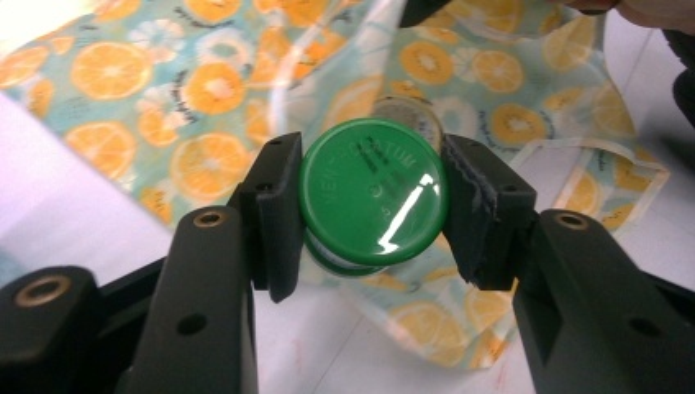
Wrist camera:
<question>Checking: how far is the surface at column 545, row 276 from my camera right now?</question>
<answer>2.6in</answer>
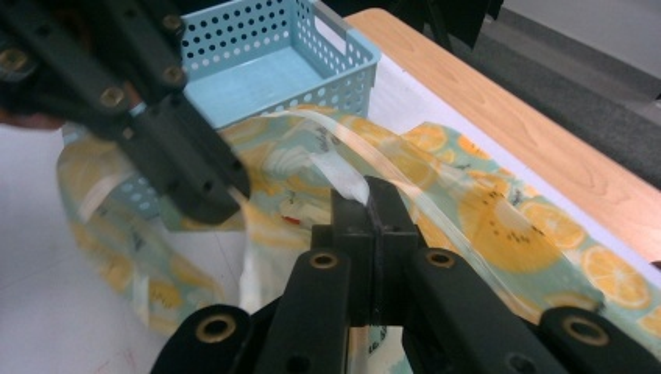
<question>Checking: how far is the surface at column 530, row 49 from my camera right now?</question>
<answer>60.1in</answer>
